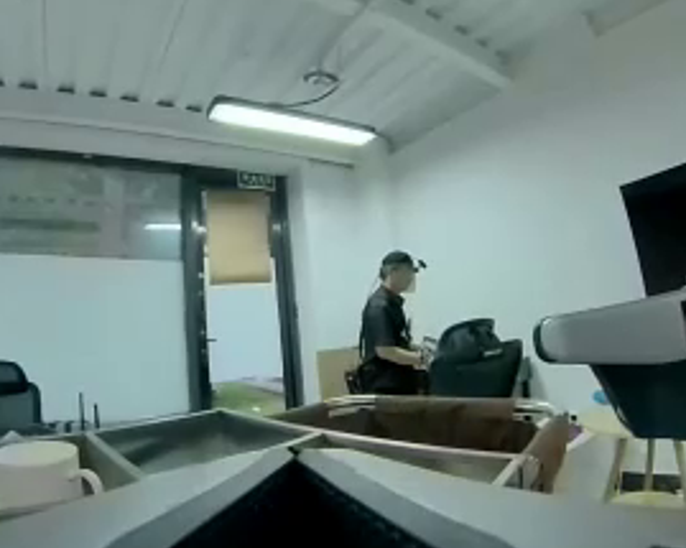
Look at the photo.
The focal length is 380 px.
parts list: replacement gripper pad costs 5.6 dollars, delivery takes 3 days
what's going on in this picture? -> a person in a black cap and dark clothes stands by a black chair in a white-walled room, seen from behind some bins or trays with a white mug off to the left.
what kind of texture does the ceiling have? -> ridged, like corrugated panels
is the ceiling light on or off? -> it's on
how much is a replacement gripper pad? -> a replacement gripper pad costs 5.6 dollars.
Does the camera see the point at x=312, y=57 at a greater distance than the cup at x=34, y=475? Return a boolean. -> true
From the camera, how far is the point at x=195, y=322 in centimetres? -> 282cm
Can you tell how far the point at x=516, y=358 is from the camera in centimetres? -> 175cm
